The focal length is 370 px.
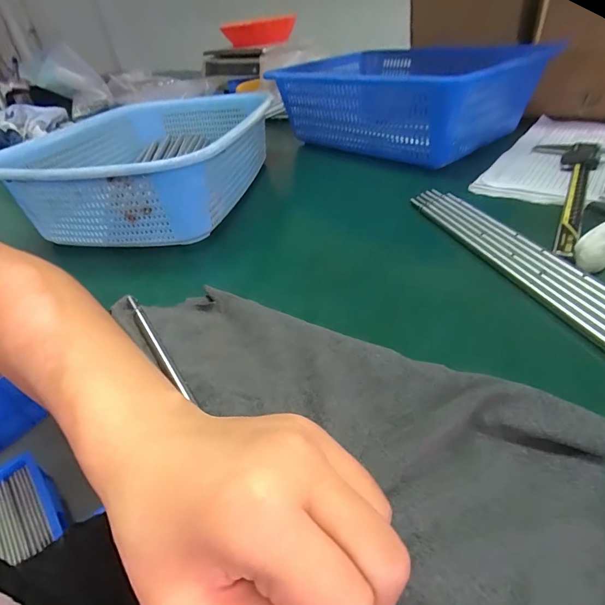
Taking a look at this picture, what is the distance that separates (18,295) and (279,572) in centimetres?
20.7

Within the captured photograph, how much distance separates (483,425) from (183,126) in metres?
0.566

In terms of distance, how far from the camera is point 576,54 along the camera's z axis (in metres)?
0.535

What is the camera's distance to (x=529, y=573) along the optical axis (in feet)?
0.450

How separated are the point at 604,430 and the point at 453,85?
0.355 m

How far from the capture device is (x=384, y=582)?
109 mm

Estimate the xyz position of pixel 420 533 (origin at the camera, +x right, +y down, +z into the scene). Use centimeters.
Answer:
(4.8, 9.3, 15.1)

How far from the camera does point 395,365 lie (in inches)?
8.16

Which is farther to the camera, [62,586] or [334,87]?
[334,87]

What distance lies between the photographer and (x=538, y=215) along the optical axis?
393mm

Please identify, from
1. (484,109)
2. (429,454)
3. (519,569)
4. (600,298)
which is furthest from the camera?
(484,109)

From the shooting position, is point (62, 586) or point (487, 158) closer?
point (62, 586)

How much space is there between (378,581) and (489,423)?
10.3 cm

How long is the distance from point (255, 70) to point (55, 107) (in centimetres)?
46.1

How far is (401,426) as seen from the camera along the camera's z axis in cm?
18.8

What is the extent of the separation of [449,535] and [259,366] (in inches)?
5.22

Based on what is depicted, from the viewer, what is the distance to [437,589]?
13.7 cm

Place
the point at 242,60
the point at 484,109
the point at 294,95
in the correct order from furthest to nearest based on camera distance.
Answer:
1. the point at 242,60
2. the point at 294,95
3. the point at 484,109

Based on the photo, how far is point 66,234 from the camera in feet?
1.217

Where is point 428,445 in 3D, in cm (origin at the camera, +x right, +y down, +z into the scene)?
(5.9, 6.7, 17.7)

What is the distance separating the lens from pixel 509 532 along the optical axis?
147 mm

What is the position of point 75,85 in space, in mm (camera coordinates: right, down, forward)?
(-553, -526, 911)

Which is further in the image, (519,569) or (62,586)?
(62,586)
